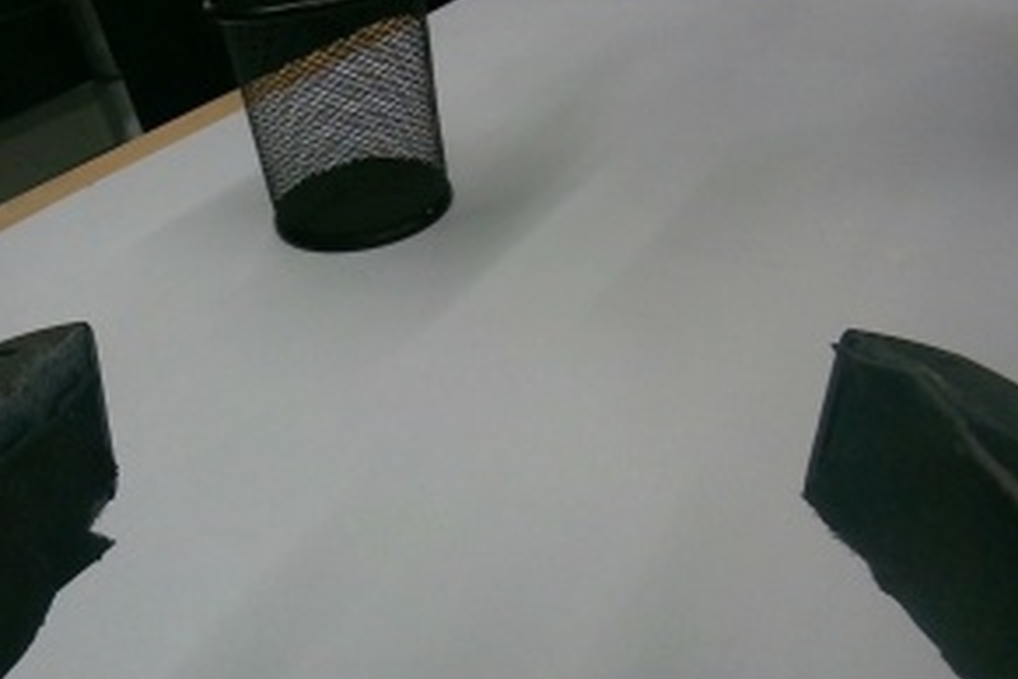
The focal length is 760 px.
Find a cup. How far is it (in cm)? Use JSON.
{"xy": [320, 26], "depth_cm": 27.3}
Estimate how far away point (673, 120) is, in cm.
38.6
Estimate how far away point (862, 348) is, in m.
0.08
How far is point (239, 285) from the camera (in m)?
0.32
